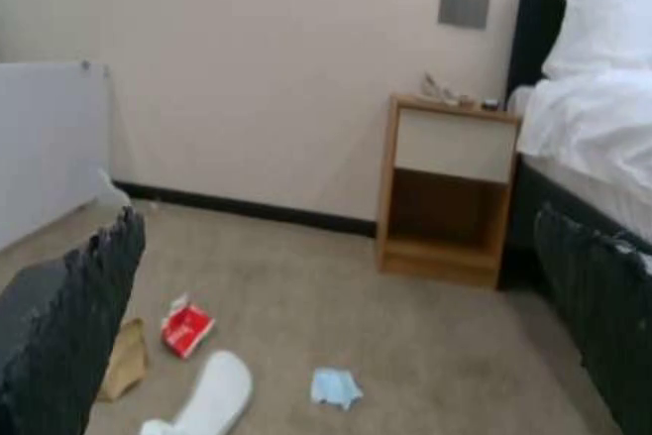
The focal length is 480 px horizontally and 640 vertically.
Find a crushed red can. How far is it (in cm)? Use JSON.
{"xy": [185, 325], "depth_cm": 113.5}
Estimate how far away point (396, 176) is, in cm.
174.3
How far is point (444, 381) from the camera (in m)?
1.126
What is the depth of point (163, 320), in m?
1.120
